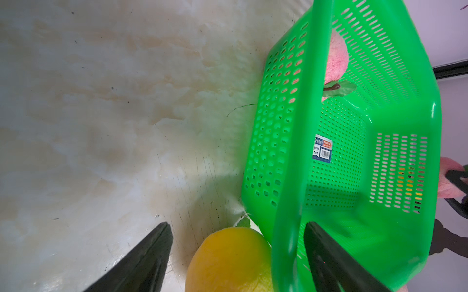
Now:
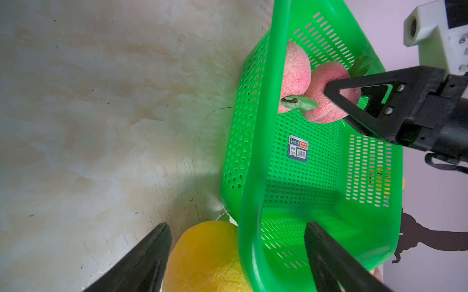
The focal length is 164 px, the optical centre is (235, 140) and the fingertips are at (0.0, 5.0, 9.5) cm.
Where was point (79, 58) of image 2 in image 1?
[98, 53]
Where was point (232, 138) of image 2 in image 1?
[255, 138]
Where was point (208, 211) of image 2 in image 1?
[228, 214]
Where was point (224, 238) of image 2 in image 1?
[250, 248]
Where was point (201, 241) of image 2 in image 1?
[225, 251]
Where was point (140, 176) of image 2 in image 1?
[161, 178]
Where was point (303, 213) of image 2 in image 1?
[324, 216]
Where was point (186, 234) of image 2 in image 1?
[209, 239]
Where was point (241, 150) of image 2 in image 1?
[261, 149]
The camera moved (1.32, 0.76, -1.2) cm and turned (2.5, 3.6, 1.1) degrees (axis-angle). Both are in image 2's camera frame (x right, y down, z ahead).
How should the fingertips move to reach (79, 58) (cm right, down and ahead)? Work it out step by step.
Same point in image 1: (98, 53)
Lens distortion: small
With the camera's turn undone = (98, 53) rotated by (-2.5, -3.6, -1.1) degrees = (81, 60)
Shift in x = 81 - 79 = 2 px, too small to triangulate
Depth by eye ~ 12.3 cm
Right of the camera ~ -11.7 cm
Down from the camera ~ -5.8 cm
From the fingertips = (right, down, depth) - fingertips = (-11.7, -5.8, 12.3) - (0.0, 5.0, 9.5) = (-11.7, -10.8, 2.8) cm
Between the fingers? no
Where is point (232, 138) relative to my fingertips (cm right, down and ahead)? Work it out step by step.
Same point in image 1: (255, 138)
Lens distortion: small
With the camera's turn undone = (255, 138) rotated by (-2.5, -3.6, -1.1) degrees = (245, 145)
Shift in x = 245 - 232 = 13 px
Pixels from centre = 245 - 235 = 10 px
Depth = (focal length * move right - pixels from centre * move ahead) / shift = (164 * 1.32 - 10 * (-1.2)) / 13 = (216.48 - (-12)) / 13 = 228.48 / 13 = 17.6 cm
Right of the camera = (x - centre x) * depth / focal length = (232 - 235) * 17.6 / 164 = -0.3 cm
Down from the camera = (y - centre y) * depth / focal length = (138 - 140) * 17.6 / 164 = -0.2 cm
From the fingertips = (right, down, depth) - fingertips = (-0.3, -0.2, 17.6) - (0.0, 5.0, 9.5) = (-0.3, -5.2, 8.1) cm
Between the fingers? no
